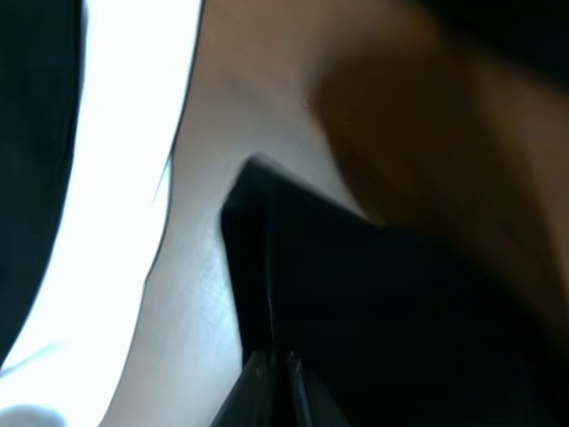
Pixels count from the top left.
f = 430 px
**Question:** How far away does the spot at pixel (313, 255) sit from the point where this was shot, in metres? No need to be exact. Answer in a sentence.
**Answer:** The range from the camera to the spot at pixel (313, 255) is 0.25 m.

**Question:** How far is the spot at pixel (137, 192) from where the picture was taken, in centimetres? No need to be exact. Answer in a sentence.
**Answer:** From the viewpoint of this photo, the spot at pixel (137, 192) is 26 cm away.

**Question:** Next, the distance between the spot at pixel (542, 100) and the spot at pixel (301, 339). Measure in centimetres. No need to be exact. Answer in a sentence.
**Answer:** The estimated distance from the spot at pixel (301, 339) to the spot at pixel (542, 100) is 19 cm.

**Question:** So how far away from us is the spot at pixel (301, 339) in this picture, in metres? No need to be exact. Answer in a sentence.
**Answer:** The distance from the camera to the spot at pixel (301, 339) is 0.27 m.

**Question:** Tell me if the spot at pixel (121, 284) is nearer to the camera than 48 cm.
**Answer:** yes

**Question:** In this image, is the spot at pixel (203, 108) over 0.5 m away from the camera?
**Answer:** no

